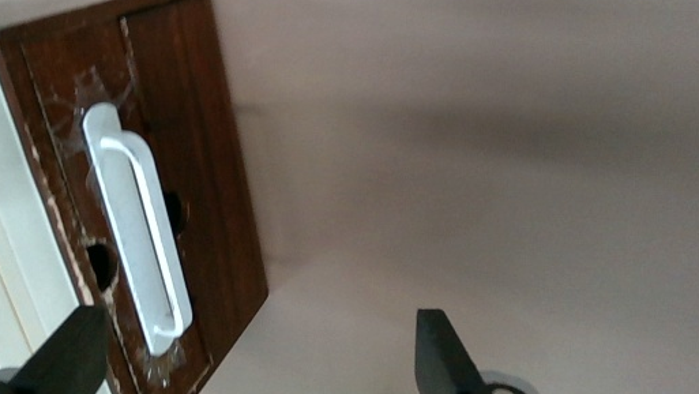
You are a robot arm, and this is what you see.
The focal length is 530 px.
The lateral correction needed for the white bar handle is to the left.
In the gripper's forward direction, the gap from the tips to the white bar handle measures 22.0 centimeters.
